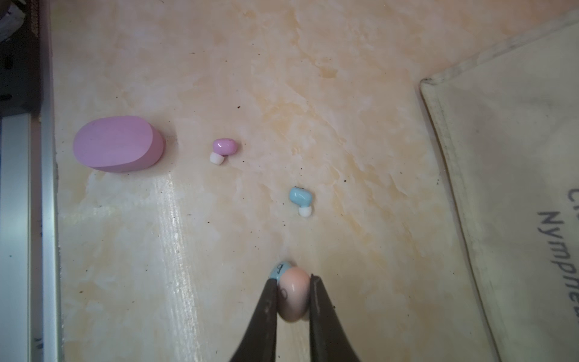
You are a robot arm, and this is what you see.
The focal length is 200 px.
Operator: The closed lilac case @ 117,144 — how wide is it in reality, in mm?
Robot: 44 mm
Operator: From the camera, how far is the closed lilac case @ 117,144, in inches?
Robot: 6.4 in
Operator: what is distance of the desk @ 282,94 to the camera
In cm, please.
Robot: 21.8 cm
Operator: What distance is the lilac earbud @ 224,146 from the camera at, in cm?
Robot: 18.4 cm
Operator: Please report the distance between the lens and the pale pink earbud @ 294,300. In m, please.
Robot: 0.086 m
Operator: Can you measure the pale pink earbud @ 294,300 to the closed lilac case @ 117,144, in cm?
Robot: 17.6 cm
